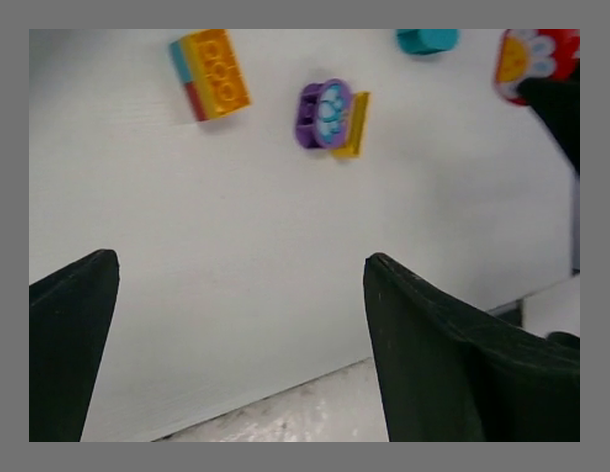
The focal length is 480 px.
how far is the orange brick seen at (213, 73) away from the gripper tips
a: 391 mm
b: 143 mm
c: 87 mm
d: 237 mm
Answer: d: 237 mm
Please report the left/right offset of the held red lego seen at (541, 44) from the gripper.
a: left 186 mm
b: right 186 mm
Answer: b: right 186 mm
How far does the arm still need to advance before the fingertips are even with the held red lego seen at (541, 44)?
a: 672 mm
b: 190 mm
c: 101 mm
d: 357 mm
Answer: b: 190 mm
